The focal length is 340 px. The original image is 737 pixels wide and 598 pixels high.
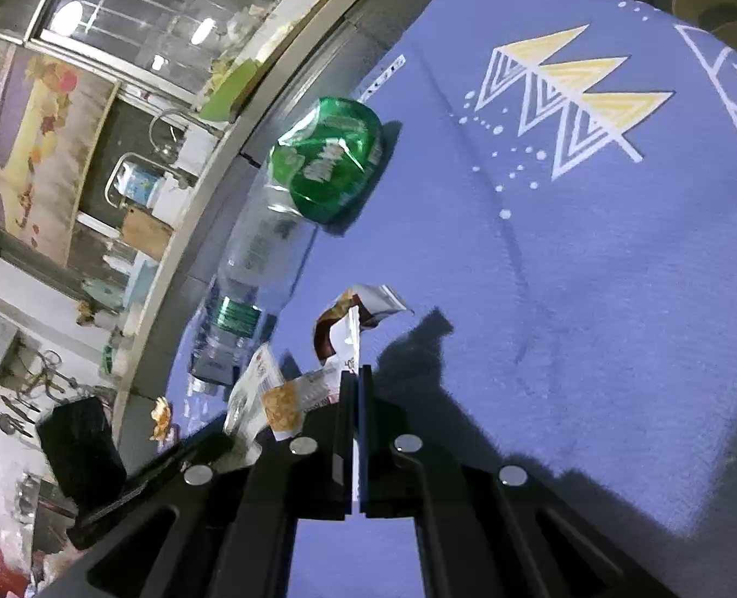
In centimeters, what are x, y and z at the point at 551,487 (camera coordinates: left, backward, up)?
(-5.7, -8.0, -5.8)

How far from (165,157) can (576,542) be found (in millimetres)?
1413

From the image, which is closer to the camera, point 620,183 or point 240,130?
point 620,183

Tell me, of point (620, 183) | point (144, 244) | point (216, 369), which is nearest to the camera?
point (620, 183)

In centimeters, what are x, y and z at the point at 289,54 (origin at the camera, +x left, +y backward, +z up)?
(15.3, -52.0, 48.8)

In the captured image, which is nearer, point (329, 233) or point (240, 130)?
point (329, 233)

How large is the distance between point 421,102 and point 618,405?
23.9 centimetres

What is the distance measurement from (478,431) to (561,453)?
34 millimetres

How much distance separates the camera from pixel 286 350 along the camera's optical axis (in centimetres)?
25.4

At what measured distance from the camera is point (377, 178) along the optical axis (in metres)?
0.232

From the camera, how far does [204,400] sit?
40.3cm

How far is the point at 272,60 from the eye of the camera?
52.4 cm

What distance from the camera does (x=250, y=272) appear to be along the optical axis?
260 mm

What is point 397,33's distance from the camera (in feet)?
1.749

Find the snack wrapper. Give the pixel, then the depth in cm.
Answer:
(347, 338), 13.3 cm

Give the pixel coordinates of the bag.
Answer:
(250, 392)

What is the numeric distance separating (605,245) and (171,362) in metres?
1.239

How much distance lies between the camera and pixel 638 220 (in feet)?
0.268

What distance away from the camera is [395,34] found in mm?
534
